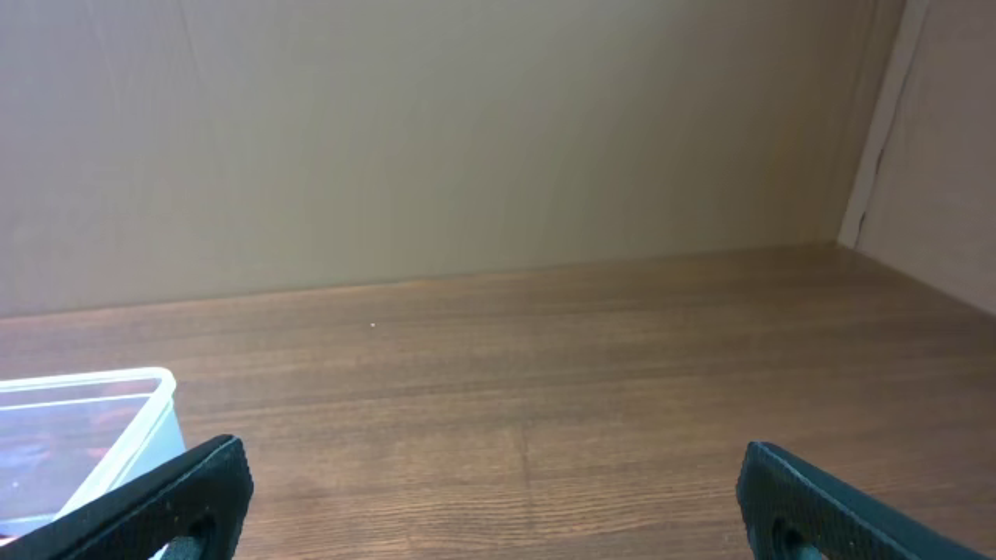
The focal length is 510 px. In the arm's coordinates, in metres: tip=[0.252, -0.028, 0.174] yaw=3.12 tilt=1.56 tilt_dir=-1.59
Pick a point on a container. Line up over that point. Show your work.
Container: pixel (94, 394)
Where the gripper would land: below the picture
Offset right in the picture ≈ -0.242 m
Offset up in the picture ≈ 0.164 m
Picture right, in the arm's axes = (cos(yaw), sin(yaw)) = (cos(3.12), sin(3.12)) = (-1.000, 0.022)
Picture up, in the arm's axes = (-sin(yaw), cos(yaw)) = (-0.022, -1.000)
Move = offset right · picture right + offset up · picture up = -0.242 · (-1.000, 0.022) + 0.164 · (-0.022, -1.000) = (0.238, -0.169) m
Goal = tip + move = (0.252, -0.028) + (0.238, -0.169) = (0.490, -0.197) m
Length of the move = √(0.238² + (-0.169)²) = 0.292 m
Lined up before moving (within 0.02 m)? 0.292 ≥ 0.02, so no
